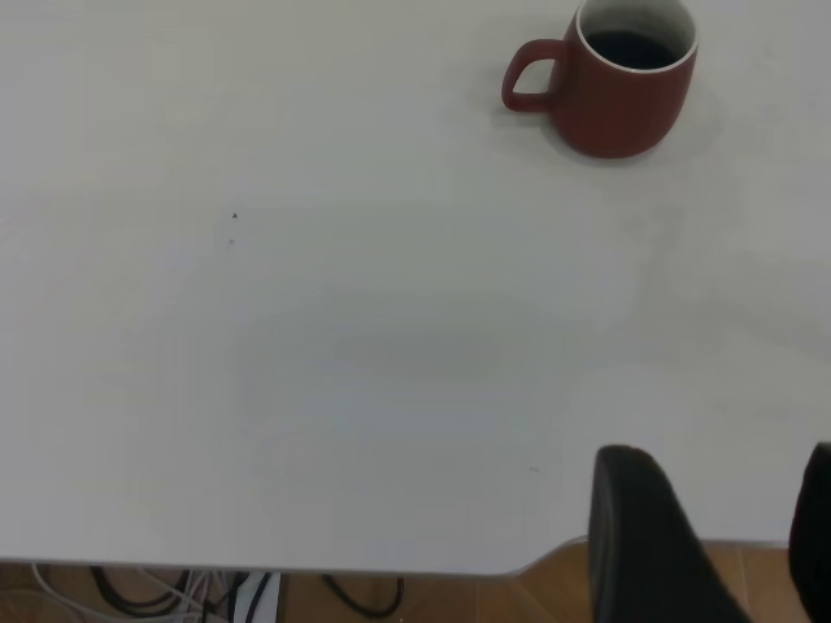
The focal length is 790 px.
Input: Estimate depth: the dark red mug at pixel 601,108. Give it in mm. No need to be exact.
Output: 529 mm.
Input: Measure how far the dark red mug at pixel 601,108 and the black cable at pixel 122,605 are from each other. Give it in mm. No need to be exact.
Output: 1277 mm.
